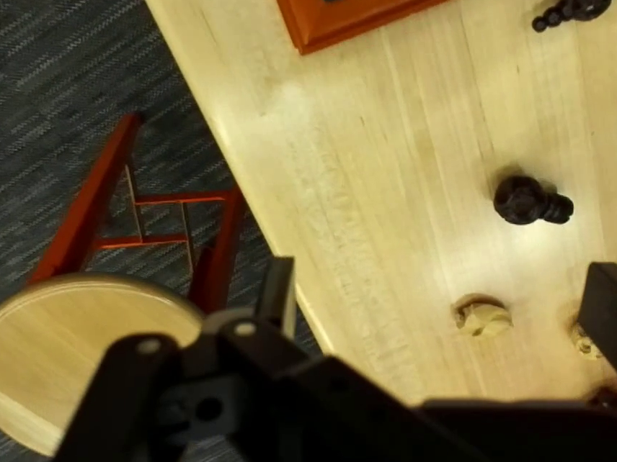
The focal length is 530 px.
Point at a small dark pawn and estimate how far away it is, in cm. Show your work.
Location: (527, 199)
Edge pixels: (493, 200), (571, 200)
Apparent size = 571 - 493 = 78 px
Actual size ~ 4.1 cm
Distance from the camera = focal length * actual size / apparent size = 530 * 4.1 / 78 = 27.9 cm
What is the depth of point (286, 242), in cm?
29.0
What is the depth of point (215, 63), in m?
0.244
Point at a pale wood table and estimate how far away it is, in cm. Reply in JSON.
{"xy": [380, 149], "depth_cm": 27.1}
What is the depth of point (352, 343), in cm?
32.7
